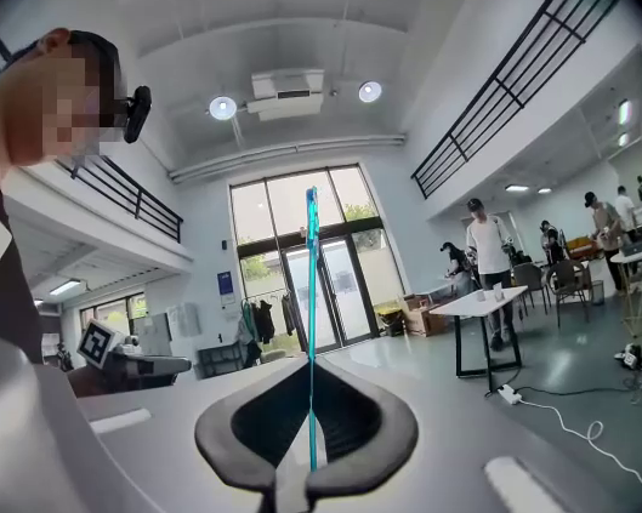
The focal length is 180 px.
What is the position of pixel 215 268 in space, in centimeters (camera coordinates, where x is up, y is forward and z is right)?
(-22.8, 338.4, -214.6)

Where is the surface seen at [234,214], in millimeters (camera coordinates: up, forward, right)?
(1027, 4037, -2027)

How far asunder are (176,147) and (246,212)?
2.55 meters

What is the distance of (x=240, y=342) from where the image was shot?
9.830 ft

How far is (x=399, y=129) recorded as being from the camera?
4.35m

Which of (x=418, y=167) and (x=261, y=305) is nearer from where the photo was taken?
(x=261, y=305)

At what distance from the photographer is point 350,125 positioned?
15.053 feet

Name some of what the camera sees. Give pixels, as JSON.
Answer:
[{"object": "stick", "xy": [312, 314]}]

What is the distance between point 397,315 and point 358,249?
5.544ft

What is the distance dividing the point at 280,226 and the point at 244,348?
8.854 feet

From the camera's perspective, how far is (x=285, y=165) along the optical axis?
418.7 cm

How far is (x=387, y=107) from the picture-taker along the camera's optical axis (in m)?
4.25

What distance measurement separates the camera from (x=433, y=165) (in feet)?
12.29

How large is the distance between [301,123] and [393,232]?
145.05 inches

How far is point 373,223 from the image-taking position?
4.33m

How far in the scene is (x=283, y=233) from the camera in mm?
4058

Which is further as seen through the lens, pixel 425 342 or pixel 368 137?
pixel 368 137
